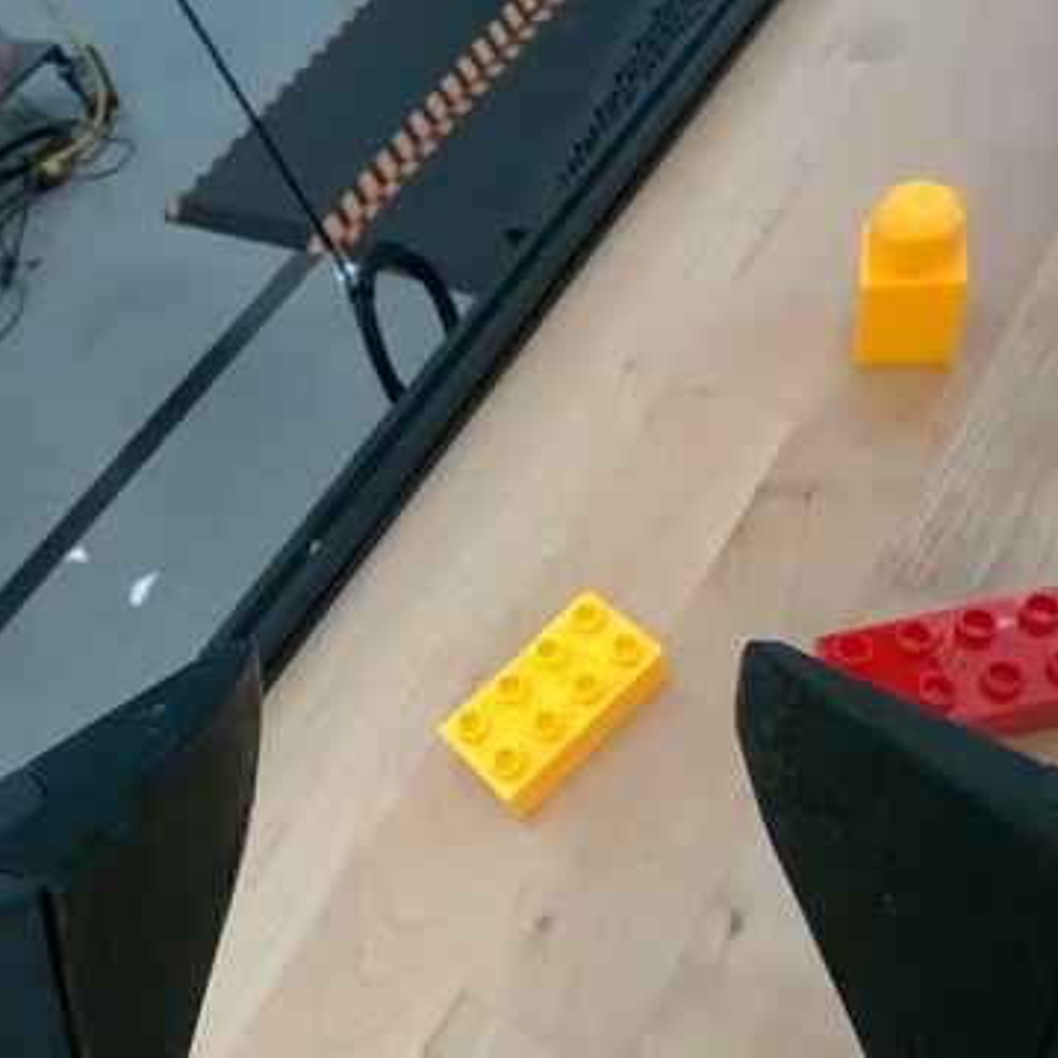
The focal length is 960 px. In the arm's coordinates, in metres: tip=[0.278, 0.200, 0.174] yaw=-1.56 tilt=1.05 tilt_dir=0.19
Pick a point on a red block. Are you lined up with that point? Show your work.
Red block: pixel (994, 661)
Spot straight below the gripper: (662, 1025)
Offset right in the picture: about 0.099 m
Offset up in the picture: about 0.074 m
Picture right, in the arm's axes = (cos(yaw), sin(yaw)) = (cos(-1.56), sin(-1.56)) = (0.011, -1.000)
Picture up, in the arm's axes = (-sin(yaw), cos(yaw)) = (1.000, 0.011)
Move = offset right * picture right + offset up * picture up = 0.099 * (0.011, -1.000) + 0.074 * (1.000, 0.011) = (0.075, -0.098) m
New position = tip + move = (0.278, 0.200) + (0.075, -0.098) = (0.353, 0.102) m
Distance to move = sqrt(0.075^2 + (-0.098)^2) = 0.123 m
Lined up (within 0.02 m)? 0.123 >= 0.02, so no
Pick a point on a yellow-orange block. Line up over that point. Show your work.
Yellow-orange block: pixel (915, 257)
Spot straight below the gripper: (662, 1025)
Offset right in the picture: about 0.114 m
Offset up in the picture: about 0.196 m
Picture right, in the arm's axes = (cos(yaw), sin(yaw)) = (cos(-1.56), sin(-1.56)) = (0.011, -1.000)
Picture up, in the arm's axes = (-sin(yaw), cos(yaw)) = (1.000, 0.011)
Move = offset right * picture right + offset up * picture up = 0.114 * (0.011, -1.000) + 0.196 * (1.000, 0.011) = (0.197, -0.112) m
New position = tip + move = (0.278, 0.200) + (0.197, -0.112) = (0.475, 0.088) m
Distance to move = sqrt(0.197^2 + (-0.112)^2) = 0.227 m
Already lined up (within 0.02 m)? 0.227 >= 0.02, so no
